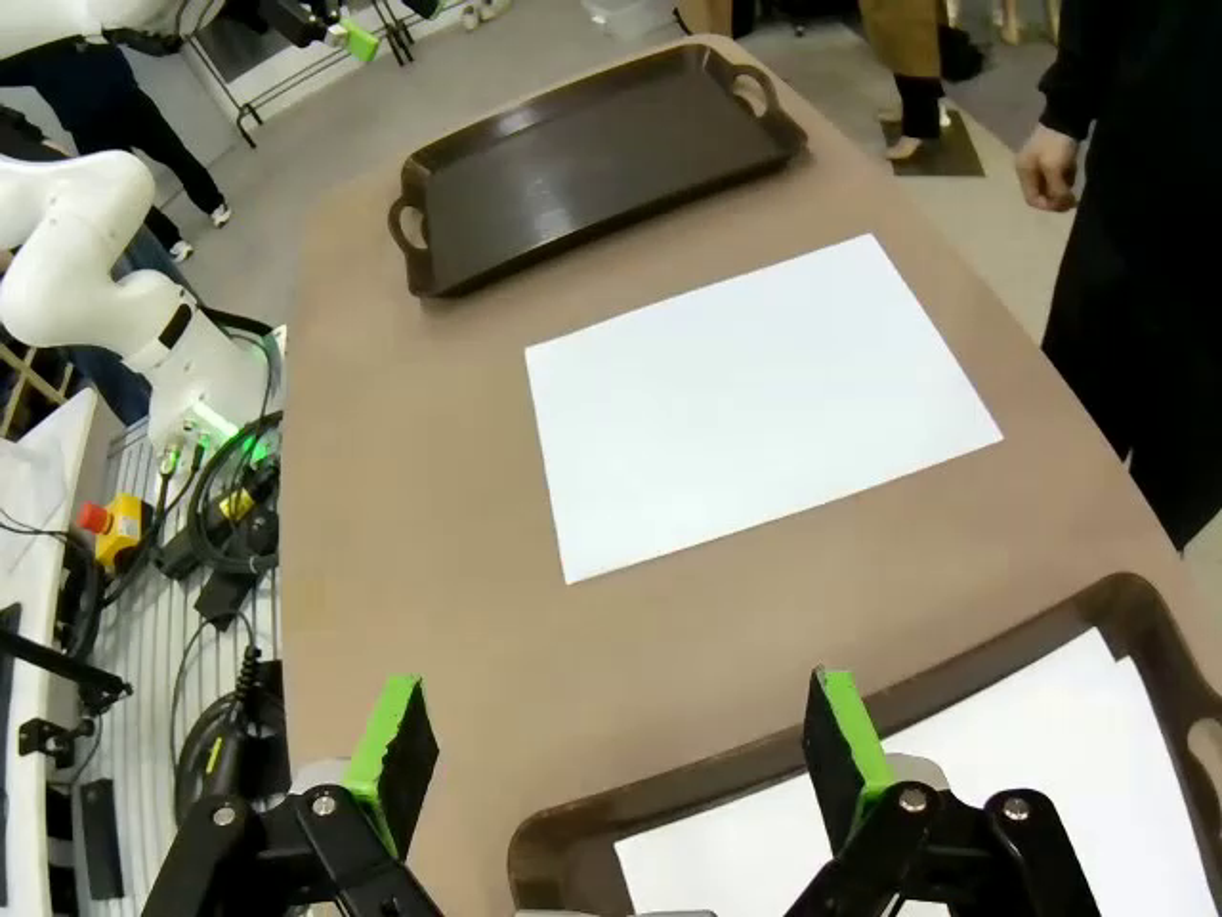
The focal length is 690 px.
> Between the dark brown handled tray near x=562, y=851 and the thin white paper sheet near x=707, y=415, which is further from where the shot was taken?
the thin white paper sheet
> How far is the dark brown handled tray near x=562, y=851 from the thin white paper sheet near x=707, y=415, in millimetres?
approximately 295 millimetres
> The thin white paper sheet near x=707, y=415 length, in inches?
approximately 11.8 inches
